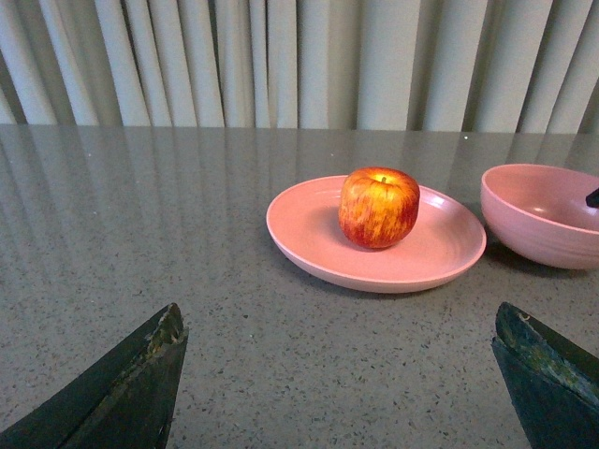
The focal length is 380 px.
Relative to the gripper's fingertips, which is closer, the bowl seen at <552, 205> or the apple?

the apple

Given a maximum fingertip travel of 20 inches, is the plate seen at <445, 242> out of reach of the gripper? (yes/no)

no

